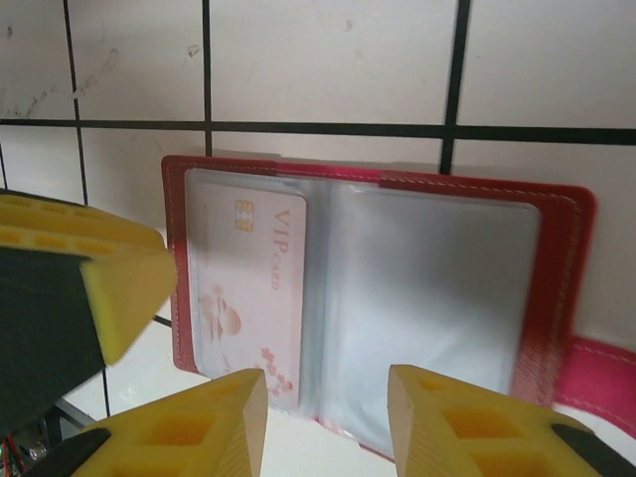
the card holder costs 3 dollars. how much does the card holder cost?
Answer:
3 dollars
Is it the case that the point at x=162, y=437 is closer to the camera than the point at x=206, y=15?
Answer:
Yes.
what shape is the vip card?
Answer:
a rectangle with rounded corners
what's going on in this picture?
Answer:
yellow gripper fingers are over an open red card holder with clear sleeves and a pale vip card inside, lying on a white tiled surface.
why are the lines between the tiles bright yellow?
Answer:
they aren't yellow, the lines between the tiles are dark, close to black.
